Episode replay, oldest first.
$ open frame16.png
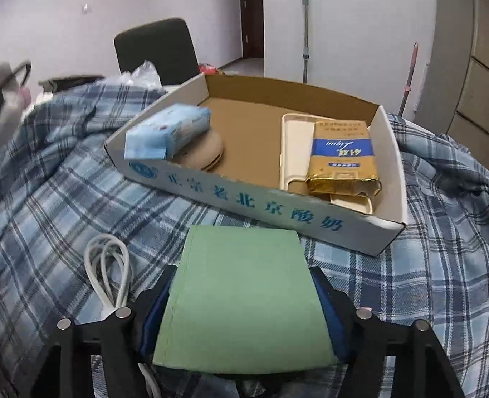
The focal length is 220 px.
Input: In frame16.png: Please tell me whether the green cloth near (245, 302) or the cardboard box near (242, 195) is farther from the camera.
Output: the cardboard box
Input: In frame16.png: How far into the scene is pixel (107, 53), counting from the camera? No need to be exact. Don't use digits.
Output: one thousand two hundred fifty-four millimetres
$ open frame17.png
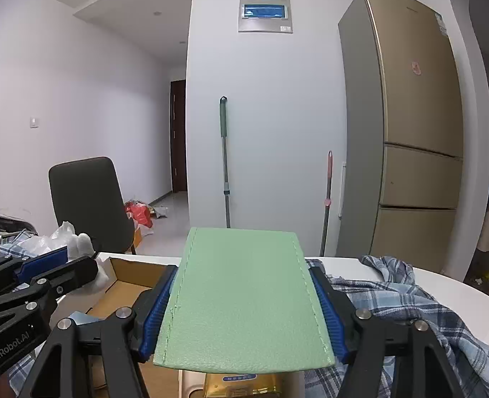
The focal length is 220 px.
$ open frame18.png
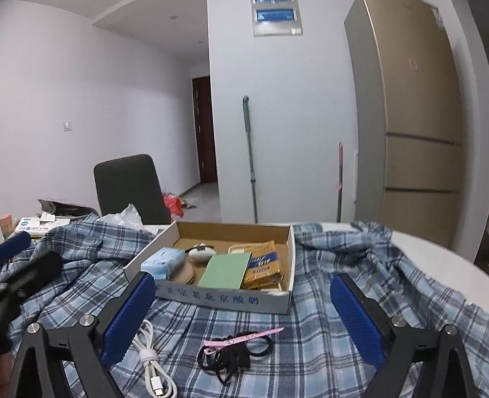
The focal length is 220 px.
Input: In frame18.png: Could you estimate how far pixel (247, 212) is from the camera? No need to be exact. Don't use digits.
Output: one thousand five hundred fifty-two millimetres
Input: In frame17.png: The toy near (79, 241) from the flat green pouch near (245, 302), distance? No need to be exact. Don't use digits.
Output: one hundred thirty-three millimetres
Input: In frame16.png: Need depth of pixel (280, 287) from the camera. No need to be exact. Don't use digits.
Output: ninety-seven millimetres
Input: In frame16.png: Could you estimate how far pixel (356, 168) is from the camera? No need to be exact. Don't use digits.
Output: one hundred fifty millimetres
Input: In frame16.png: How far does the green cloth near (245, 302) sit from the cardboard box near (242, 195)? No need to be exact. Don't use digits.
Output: sixty-nine millimetres
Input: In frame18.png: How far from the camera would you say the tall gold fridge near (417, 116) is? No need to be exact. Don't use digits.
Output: seven hundred eighteen millimetres
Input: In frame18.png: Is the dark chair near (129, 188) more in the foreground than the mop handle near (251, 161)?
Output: yes
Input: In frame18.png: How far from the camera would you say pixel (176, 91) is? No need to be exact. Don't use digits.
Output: three thousand two hundred ninety-six millimetres
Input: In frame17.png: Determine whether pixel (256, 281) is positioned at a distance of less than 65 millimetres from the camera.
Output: no
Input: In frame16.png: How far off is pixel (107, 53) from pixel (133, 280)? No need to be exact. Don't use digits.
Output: one thousand nine hundred eighty-nine millimetres
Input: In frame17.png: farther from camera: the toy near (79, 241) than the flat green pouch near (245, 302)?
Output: yes
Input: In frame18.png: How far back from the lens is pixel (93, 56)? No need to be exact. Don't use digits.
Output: one thousand four hundred eighty millimetres
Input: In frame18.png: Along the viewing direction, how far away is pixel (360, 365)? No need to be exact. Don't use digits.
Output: one hundred fifty-one millimetres
